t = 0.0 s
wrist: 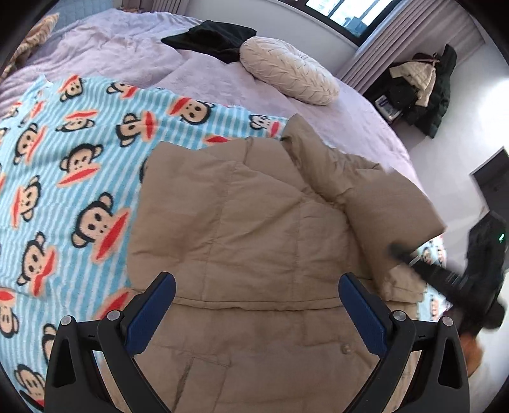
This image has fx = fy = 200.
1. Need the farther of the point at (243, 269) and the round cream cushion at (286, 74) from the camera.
The round cream cushion at (286, 74)
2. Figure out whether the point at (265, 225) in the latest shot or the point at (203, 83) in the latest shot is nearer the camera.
The point at (265, 225) in the latest shot
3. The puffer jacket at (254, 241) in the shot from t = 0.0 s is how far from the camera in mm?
212 mm
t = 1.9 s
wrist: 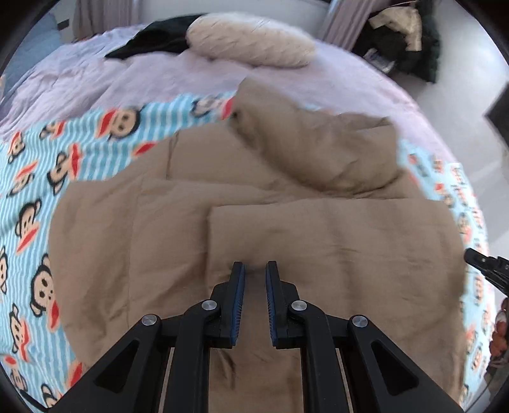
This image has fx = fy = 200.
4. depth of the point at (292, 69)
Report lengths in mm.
387 mm
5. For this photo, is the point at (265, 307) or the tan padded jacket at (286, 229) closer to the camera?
The point at (265, 307)
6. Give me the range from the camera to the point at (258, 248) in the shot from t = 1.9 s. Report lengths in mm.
136 mm
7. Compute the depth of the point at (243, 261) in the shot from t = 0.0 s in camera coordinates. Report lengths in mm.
200 mm
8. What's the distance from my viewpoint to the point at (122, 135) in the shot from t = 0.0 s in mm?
227 mm
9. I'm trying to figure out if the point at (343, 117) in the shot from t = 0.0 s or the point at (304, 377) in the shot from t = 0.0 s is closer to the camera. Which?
The point at (304, 377) in the shot from t = 0.0 s
